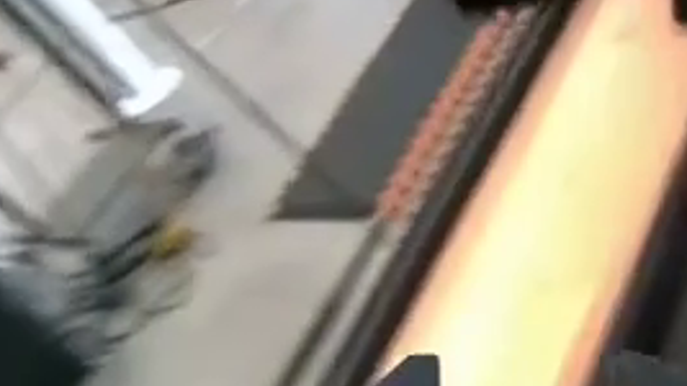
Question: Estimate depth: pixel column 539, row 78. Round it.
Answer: Roughly 56cm.

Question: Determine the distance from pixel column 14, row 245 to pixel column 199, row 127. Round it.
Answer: Roughly 79cm.

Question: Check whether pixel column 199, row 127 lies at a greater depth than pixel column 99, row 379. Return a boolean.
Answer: True

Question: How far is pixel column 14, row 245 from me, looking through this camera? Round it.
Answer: Roughly 318cm.

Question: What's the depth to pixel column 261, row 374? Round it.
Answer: Roughly 198cm.

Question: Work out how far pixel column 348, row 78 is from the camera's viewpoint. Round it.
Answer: Roughly 277cm.

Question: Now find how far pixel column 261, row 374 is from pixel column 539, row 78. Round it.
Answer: Roughly 154cm.

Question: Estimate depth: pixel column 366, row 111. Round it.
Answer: Roughly 254cm.

